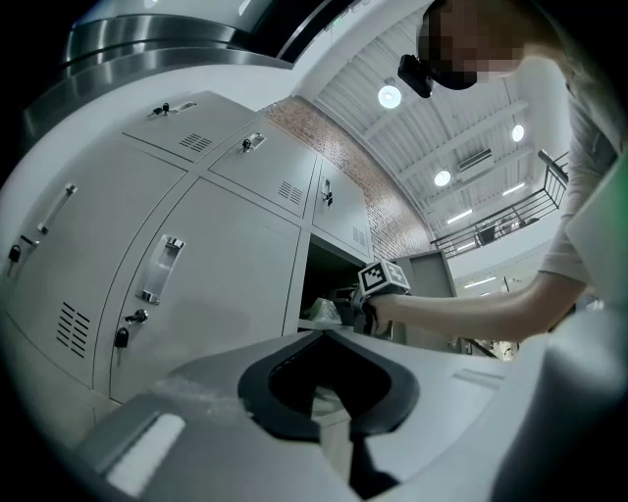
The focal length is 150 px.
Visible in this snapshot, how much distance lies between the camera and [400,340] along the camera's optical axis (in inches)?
13.20

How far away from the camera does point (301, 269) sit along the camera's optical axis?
31.7 cm

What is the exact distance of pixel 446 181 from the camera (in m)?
2.865

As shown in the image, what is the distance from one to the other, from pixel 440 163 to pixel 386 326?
5.195 m

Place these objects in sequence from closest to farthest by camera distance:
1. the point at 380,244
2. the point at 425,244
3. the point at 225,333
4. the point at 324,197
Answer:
the point at 225,333 < the point at 324,197 < the point at 380,244 < the point at 425,244

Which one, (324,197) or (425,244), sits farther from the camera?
(425,244)

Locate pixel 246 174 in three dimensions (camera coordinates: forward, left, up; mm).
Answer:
(320, 170, 194)

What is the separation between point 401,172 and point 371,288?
15.825ft

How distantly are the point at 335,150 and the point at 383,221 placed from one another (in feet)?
3.907

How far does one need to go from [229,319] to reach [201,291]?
0.059m

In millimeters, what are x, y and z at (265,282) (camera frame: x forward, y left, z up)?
(257, 91, -55)

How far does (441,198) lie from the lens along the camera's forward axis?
3.794 m

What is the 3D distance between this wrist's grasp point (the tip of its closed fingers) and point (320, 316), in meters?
0.290

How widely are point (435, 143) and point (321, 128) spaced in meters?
3.361

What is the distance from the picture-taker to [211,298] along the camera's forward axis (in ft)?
0.634

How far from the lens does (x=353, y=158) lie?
216.9cm

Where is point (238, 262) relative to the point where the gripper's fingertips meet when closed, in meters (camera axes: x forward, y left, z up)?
(0.131, 0.142, 0.037)

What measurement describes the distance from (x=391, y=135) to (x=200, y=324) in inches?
183.68

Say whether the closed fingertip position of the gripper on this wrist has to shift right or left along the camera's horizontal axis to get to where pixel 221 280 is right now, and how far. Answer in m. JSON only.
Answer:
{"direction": "left", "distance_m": 0.160}

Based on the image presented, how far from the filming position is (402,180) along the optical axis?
3.758 m

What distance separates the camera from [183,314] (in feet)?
0.525

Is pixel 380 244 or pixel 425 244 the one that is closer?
pixel 380 244

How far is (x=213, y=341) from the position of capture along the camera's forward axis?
0.171 meters

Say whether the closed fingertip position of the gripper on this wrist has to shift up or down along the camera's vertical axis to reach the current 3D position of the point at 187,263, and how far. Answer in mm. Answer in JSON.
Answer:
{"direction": "up", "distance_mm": 37}

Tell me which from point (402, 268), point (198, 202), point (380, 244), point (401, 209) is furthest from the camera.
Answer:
point (401, 209)

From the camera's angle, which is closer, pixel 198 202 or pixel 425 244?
pixel 198 202

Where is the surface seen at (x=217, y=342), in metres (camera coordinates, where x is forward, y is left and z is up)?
(0.174, 0.144, -0.132)
